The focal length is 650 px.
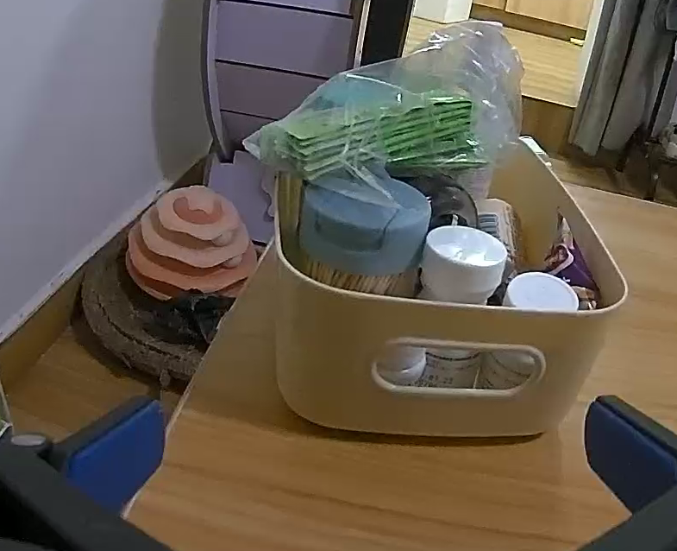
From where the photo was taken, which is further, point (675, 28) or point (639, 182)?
point (639, 182)

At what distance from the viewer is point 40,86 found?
82.1 centimetres

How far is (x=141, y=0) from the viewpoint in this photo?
1.016m

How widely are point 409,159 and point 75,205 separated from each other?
89.8 centimetres

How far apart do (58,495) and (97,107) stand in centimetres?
103.5

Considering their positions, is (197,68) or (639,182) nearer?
(197,68)

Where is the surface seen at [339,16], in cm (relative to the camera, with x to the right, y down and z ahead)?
(-0.2, -42.0, 99.0)

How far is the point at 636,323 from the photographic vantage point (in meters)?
0.341

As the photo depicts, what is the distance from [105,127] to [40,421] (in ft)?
1.648

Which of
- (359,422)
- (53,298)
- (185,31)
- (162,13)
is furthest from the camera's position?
(185,31)

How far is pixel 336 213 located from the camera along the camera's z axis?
0.237 metres

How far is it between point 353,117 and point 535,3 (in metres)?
3.439

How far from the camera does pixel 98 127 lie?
3.341 feet

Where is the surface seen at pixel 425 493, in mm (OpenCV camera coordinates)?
(32, 82, 230)

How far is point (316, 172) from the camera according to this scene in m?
0.243

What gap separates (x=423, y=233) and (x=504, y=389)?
66mm

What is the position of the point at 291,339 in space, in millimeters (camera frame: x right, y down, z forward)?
(-17, 23, 234)

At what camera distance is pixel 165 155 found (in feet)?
4.296

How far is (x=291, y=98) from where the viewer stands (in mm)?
1100

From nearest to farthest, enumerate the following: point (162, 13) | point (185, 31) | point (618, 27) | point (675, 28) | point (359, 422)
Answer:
1. point (359, 422)
2. point (162, 13)
3. point (185, 31)
4. point (675, 28)
5. point (618, 27)

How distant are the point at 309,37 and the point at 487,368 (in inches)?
35.56

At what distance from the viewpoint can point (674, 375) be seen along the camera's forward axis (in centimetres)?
30.3
